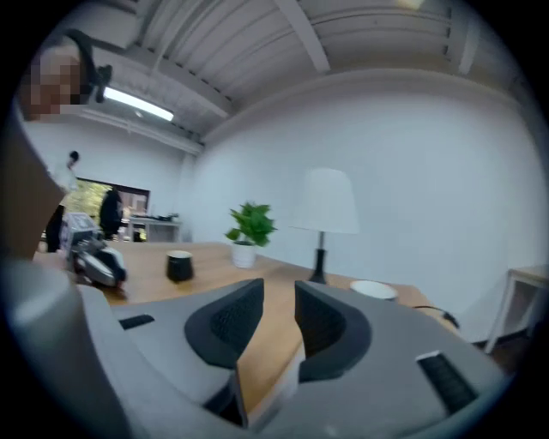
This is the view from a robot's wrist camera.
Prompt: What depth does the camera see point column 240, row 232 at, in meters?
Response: 0.517

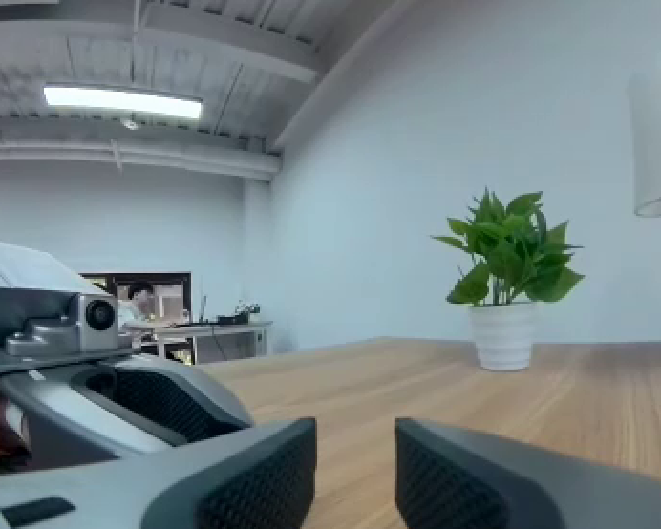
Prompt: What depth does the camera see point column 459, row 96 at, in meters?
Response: 1.174

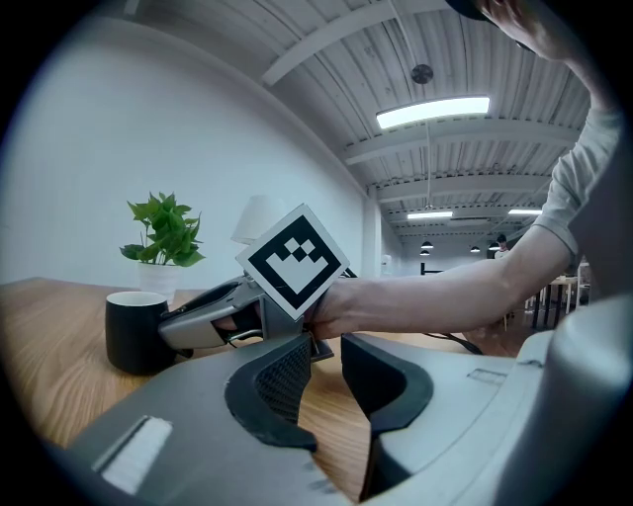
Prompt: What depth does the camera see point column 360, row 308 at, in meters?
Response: 0.131

